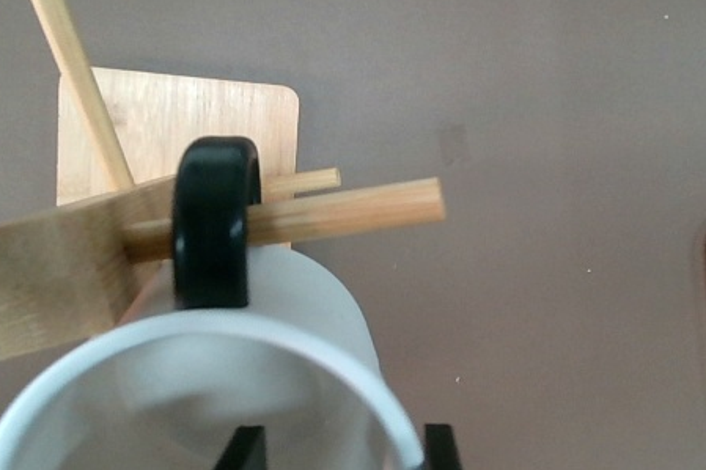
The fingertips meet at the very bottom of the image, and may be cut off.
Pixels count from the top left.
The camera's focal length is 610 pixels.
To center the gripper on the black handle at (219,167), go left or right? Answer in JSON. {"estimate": "left"}
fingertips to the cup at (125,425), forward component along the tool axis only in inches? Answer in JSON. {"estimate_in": 0.5}
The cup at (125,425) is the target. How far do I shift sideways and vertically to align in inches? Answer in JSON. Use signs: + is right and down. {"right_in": -2.6, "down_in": -0.1}
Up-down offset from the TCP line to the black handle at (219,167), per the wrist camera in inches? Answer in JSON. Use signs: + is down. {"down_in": -3.1}
